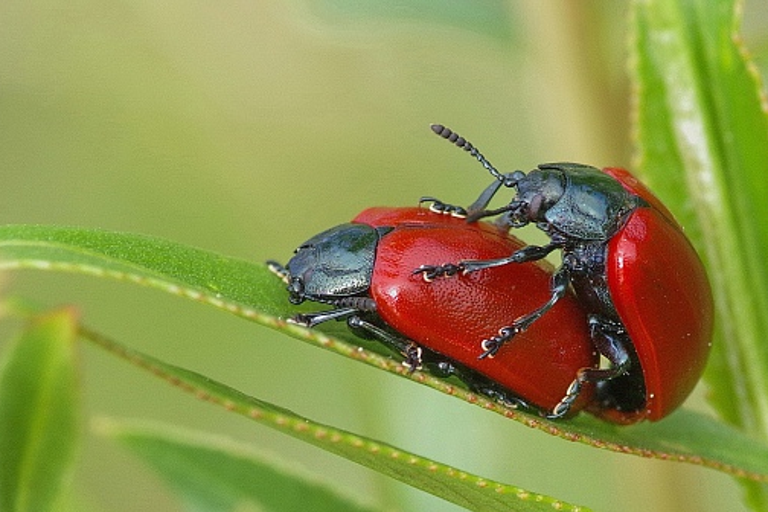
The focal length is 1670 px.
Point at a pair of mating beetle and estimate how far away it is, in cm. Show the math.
Pixel: (521, 296)
Endpoints: (268, 262), (710, 317)
Size in the image = sqrt((710 - 268)^2 + (317 - 262)^2) = 445 px
True size: about 1.4 cm
Distance from the camera = focal length * true size / size in the image = 1670 * 1.4 / 445 = 5.3 cm
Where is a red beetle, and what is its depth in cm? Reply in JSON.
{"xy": [442, 305], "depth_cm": 5.1}
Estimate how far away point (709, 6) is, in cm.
5.0
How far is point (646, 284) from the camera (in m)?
0.051
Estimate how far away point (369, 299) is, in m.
0.053
